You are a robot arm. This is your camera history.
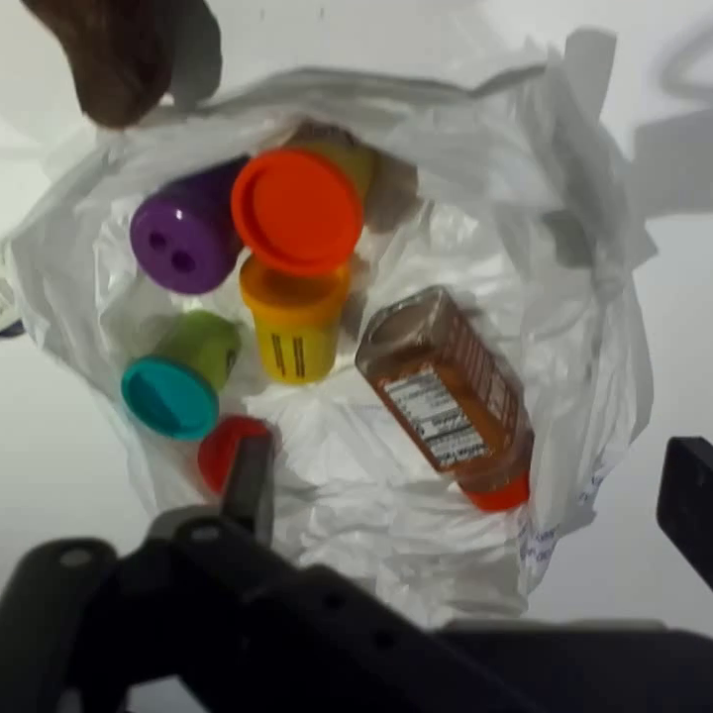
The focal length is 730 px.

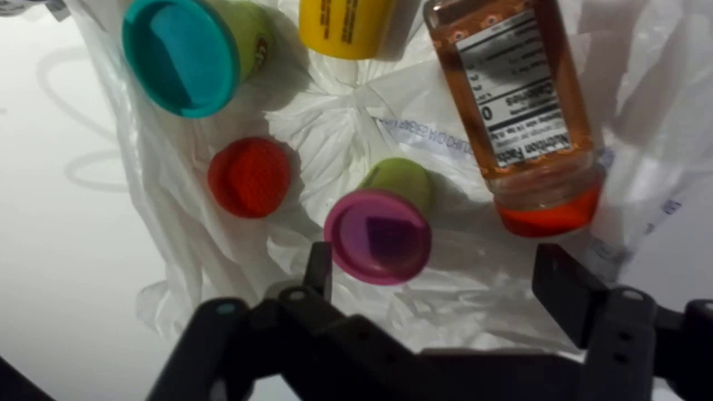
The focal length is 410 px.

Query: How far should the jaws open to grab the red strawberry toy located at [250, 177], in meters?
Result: 0.045 metres.
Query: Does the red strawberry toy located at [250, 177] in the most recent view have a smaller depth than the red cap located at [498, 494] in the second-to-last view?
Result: Yes.
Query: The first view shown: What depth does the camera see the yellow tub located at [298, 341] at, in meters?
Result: 0.334 metres.
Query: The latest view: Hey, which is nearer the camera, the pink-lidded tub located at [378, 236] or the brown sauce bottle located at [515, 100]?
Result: The brown sauce bottle.
